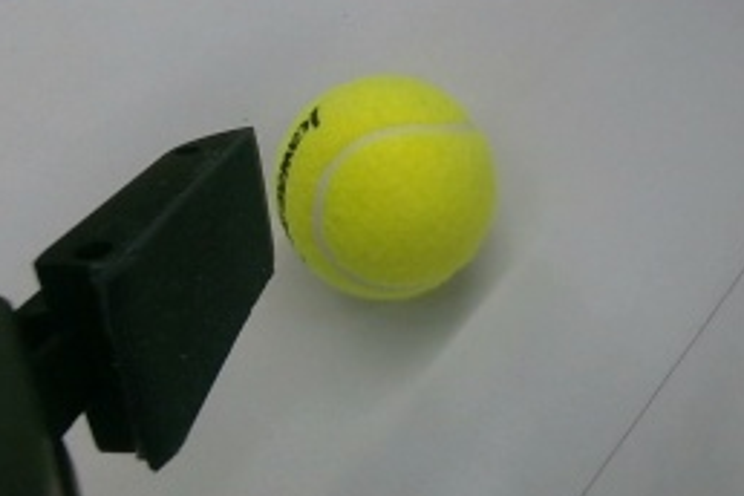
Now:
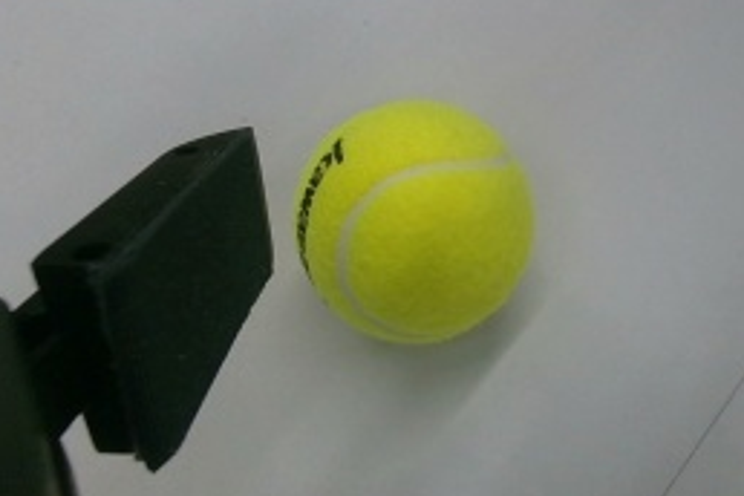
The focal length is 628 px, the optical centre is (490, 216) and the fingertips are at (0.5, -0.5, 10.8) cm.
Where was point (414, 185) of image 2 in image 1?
[383, 145]
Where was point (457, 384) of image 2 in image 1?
[425, 342]
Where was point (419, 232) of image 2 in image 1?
[388, 187]
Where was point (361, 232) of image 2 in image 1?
[335, 188]
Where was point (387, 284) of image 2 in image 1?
[358, 234]
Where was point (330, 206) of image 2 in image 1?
[306, 165]
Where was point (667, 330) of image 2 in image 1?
[627, 294]
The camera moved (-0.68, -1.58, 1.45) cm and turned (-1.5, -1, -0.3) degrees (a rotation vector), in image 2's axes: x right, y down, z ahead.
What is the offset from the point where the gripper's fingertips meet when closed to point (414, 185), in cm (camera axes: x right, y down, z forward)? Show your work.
Same point in image 1: (383, 145)
Lens distortion: small
Without the rotation = (383, 145) rotated by (1.5, 1, 0.3) degrees = (394, 128)
Parallax in y = 128 - 185 = -57 px
Pixels from centre = 128 - 216 = -88 px
Depth = (focal length × move down - pixels from centre × move ahead) / parallax = (628 × (-1.58) - (-88) × 1.45) / (-57) = (-992.24 - (-127.6)) / (-57) = -864.64 / (-57) = 15.2 cm
Right of the camera = (x - centre x) × depth / focal length = (414 - 490) × 15.2 / 628 = -1.8 cm
Down from the camera = (y - centre y) × depth / focal length = (185 - 216) × 15.2 / 628 = -0.8 cm
From the fingertips = (right, down, depth) - fingertips = (-1.8, -0.8, 15.2) - (0.5, -0.5, 10.8) = (-2.3, -0.3, 4.4) cm
Between the fingers? no
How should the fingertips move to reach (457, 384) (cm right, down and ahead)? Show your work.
Same point in image 1: (425, 342)
Lens distortion: small
Without the rotation = (425, 342) rotated by (1.5, 1, 0.3) degrees = (436, 324)
Parallax in y = 324 - 384 = -60 px
Pixels from centre = 324 - 216 = 108 px
Depth = (focal length × move down - pixels from centre × move ahead) / parallax = (628 × (-1.58) - 108 × 1.45) / (-60) = (-992.24 - 156.6) / (-60) = -1148.84 / (-60) = 19.1 cm
Right of the camera = (x - centre x) × depth / focal length = (457 - 490) × 19.1 / 628 = -1.0 cm
Down from the camera = (y - centre y) × depth / focal length = (384 - 216) × 19.1 / 628 = 5.1 cm
From the fingertips = (right, down, depth) - fingertips = (-1.0, 5.1, 19.1) - (0.5, -0.5, 10.8) = (-1.5, 5.6, 8.3) cm
Between the fingers? no
